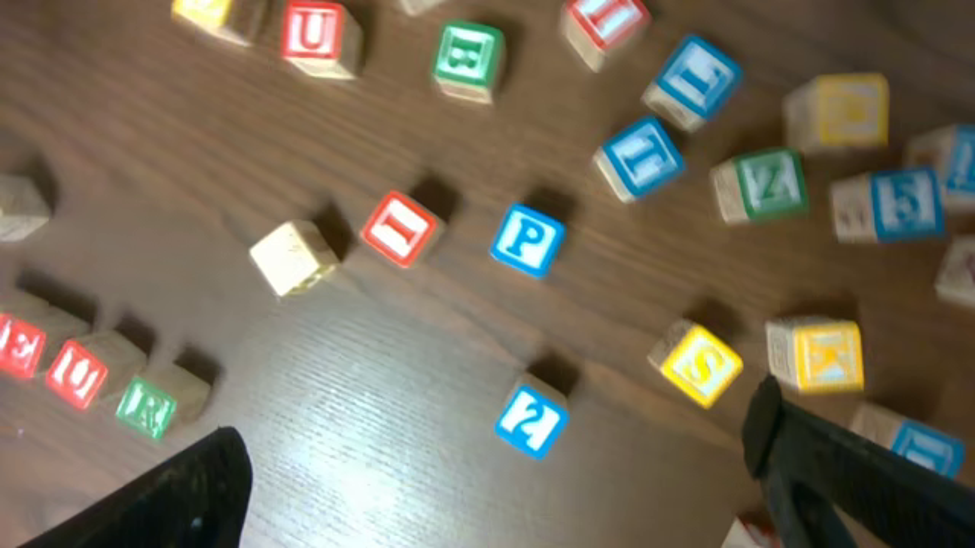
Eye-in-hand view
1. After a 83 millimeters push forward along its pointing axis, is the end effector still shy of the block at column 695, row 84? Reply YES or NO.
YES.
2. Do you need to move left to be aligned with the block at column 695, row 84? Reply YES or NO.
NO.
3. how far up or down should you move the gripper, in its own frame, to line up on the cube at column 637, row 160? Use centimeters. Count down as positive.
-2.0
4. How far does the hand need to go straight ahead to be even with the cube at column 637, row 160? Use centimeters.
17.2
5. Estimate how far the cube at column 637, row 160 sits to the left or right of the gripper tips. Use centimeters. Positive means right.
7.5
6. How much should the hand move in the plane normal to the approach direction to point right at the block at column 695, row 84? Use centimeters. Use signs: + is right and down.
(10.2, -5.5)
